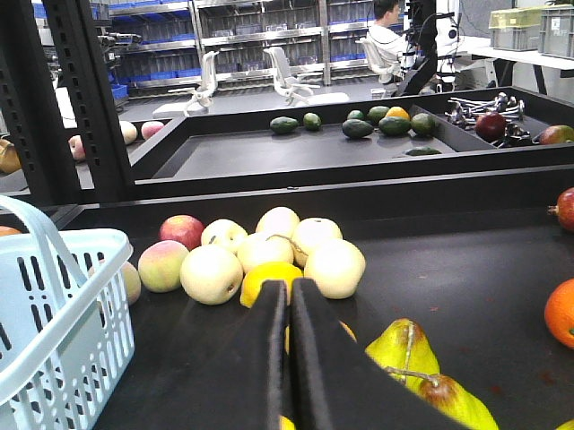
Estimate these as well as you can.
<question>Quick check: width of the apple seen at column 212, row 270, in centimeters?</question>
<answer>8.5 cm</answer>
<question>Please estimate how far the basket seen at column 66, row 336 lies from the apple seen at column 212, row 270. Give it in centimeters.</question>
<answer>23.3 cm</answer>
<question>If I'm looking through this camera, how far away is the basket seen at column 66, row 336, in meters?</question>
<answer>0.384 m</answer>
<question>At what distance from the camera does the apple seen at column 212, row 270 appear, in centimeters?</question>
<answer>59.9 cm</answer>
